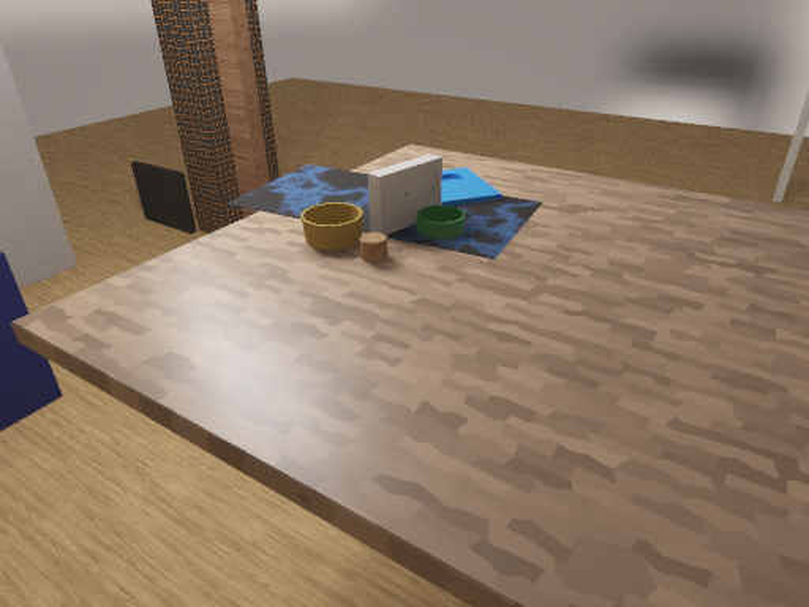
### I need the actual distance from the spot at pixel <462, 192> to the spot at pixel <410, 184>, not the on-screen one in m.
0.155 m.

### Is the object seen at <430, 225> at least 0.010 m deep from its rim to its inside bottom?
Yes.

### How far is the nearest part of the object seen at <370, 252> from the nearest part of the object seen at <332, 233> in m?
0.027 m.

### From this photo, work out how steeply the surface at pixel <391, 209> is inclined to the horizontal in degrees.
90°.

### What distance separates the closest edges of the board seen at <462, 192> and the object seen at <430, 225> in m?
0.050 m.

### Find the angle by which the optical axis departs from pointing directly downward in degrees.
59°.

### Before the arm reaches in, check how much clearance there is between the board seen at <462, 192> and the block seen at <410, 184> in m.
0.019 m.

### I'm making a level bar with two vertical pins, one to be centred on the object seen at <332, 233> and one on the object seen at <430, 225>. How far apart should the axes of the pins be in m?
0.157 m.

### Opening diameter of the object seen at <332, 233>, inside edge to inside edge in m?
0.079 m.

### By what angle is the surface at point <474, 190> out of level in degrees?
2°.

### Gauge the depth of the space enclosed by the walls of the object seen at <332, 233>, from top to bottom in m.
0.033 m.

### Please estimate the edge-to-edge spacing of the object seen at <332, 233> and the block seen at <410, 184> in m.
0.012 m.

